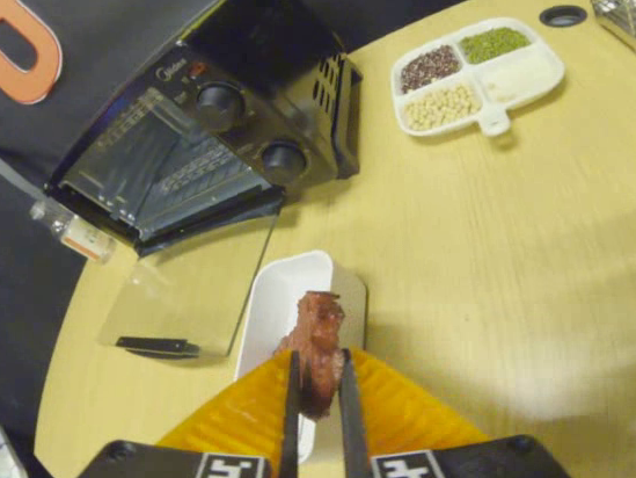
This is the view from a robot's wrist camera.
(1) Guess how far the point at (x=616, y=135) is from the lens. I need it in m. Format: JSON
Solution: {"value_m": 0.183}
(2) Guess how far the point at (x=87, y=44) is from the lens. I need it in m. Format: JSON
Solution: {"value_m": 0.535}
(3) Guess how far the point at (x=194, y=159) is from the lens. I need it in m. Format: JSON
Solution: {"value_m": 0.483}
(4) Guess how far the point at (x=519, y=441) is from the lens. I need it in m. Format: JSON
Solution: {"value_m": 0.069}
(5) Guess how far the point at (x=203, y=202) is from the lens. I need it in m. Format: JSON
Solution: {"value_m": 0.421}
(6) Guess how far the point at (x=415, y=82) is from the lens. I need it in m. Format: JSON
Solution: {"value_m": 0.330}
